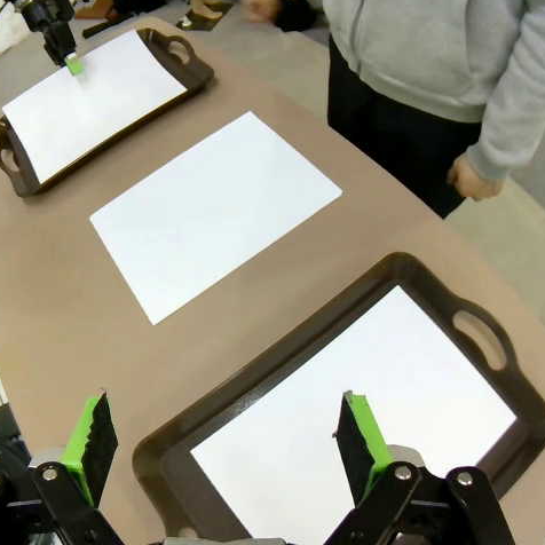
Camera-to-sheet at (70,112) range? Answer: 70.8 centimetres.
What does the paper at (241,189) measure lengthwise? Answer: 29.4 centimetres.
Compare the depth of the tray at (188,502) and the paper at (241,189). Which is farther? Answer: The paper.
